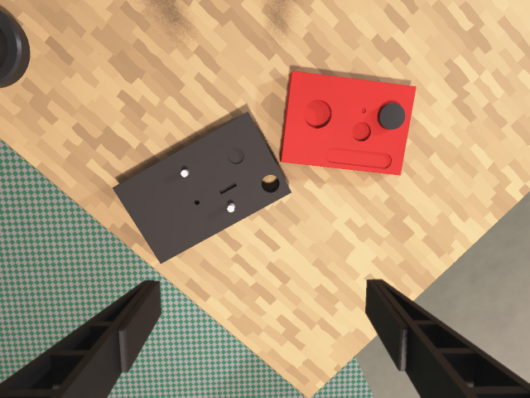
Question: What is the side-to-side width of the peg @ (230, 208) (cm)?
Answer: about 0.8 cm

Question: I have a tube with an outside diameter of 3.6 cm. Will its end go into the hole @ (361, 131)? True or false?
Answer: false

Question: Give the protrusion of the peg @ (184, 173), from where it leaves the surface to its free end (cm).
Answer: about 1.2 cm

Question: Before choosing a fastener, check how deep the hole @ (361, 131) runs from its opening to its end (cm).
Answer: about 0.8 cm

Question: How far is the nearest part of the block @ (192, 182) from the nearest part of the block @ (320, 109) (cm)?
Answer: about 0.6 cm

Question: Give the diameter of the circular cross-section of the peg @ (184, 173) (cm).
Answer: about 0.8 cm

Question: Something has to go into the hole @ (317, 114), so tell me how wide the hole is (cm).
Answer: about 3.3 cm

